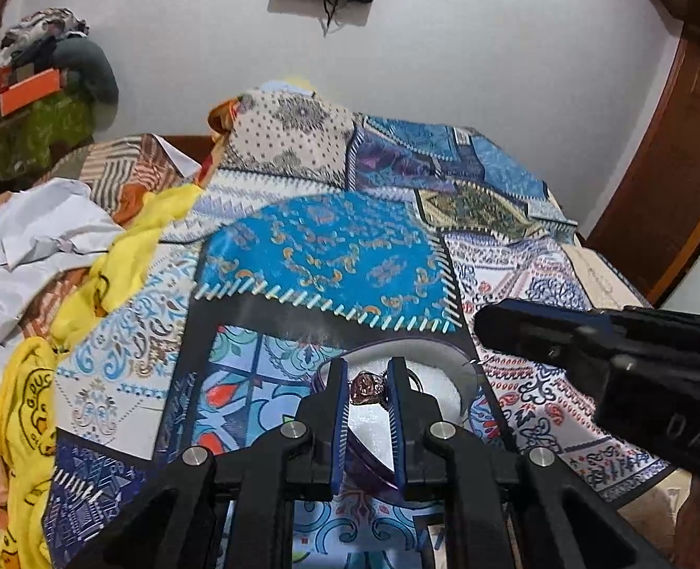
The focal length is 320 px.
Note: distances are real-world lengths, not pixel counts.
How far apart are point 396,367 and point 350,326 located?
4.90 inches

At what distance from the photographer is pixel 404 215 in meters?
0.420

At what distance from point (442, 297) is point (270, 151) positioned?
392 millimetres

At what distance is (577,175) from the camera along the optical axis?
161.2 cm

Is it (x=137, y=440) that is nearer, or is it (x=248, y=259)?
(x=137, y=440)

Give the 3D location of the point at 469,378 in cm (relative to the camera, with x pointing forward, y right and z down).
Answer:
(18.6, 7.4, 5.9)

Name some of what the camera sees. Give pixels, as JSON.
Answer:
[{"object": "copper-coloured ring", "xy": [365, 388]}, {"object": "wooden door", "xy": [685, 158]}]

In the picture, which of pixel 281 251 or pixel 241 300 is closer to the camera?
pixel 241 300

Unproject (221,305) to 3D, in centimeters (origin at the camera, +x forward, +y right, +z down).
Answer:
(21.6, -9.1, 1.5)

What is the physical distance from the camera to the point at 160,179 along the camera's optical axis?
2.372ft

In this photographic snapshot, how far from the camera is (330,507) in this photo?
13.9 centimetres

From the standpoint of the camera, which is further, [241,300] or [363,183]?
[363,183]

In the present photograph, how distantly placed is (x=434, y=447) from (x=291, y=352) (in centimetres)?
14.7

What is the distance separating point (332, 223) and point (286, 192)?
206mm

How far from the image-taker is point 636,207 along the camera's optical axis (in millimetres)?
1393

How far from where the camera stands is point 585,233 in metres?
1.927

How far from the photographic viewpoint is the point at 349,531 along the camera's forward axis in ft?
0.420

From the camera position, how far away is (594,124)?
52.91 inches
